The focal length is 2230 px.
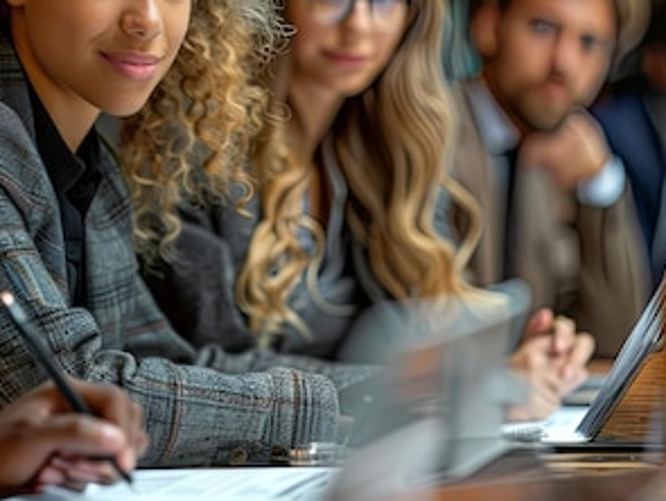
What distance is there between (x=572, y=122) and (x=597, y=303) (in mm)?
572

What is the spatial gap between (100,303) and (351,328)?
0.80 m

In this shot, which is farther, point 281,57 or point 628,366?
point 281,57

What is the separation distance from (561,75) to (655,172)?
1.04 metres

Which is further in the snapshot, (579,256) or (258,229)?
(579,256)

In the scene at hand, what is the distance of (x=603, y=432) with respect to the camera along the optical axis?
2.15 metres

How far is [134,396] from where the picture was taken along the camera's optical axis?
202 centimetres

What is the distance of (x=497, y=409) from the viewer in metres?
1.54

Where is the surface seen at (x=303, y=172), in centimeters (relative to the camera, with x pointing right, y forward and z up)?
(-4, 313, 11)

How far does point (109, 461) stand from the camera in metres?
1.67

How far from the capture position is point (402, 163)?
324 cm

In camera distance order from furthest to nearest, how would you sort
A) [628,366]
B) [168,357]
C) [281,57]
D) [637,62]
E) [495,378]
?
[637,62], [281,57], [168,357], [628,366], [495,378]

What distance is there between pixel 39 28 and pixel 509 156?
226 cm

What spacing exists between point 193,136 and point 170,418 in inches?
27.1

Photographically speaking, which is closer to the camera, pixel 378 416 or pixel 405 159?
pixel 378 416

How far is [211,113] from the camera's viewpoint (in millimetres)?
2656

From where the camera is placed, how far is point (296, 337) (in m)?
3.01

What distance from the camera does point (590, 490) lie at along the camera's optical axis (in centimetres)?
136

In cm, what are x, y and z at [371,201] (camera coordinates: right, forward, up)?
(6, 322, 7)

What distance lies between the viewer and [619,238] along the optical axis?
4.37 m

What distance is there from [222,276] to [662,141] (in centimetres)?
323

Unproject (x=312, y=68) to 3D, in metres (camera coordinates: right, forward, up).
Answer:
(-0.03, 3.16, 0.26)

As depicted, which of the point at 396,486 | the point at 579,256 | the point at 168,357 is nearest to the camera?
the point at 396,486
